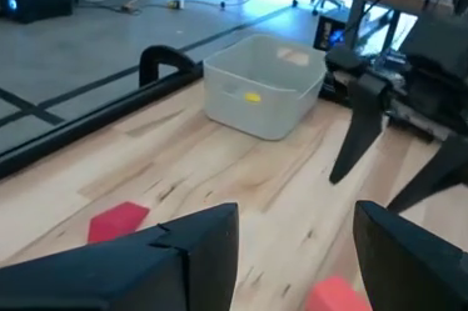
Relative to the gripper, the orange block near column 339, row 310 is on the right.
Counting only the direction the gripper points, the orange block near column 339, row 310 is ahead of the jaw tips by 154 millimeters.
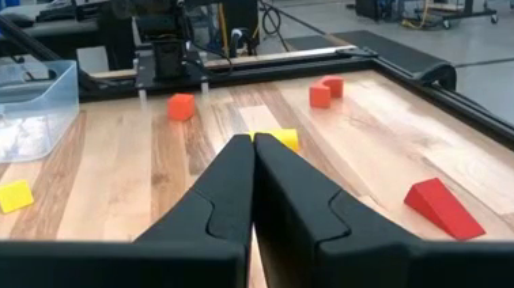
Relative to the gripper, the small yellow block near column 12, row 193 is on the left.
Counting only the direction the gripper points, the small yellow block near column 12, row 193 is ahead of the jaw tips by 296 millimeters.
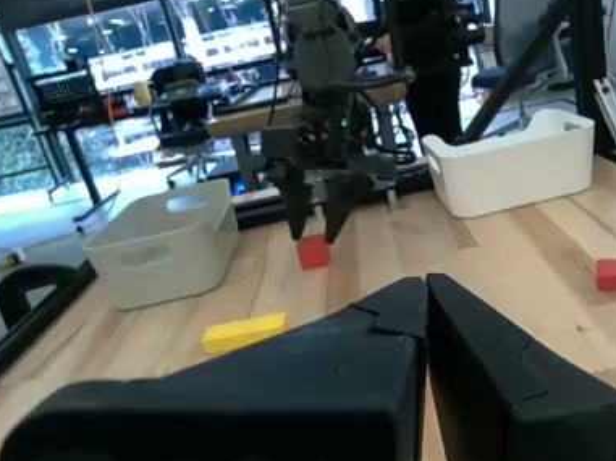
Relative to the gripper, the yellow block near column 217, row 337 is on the left.
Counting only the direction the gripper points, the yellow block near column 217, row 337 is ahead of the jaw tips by 300 millimeters.
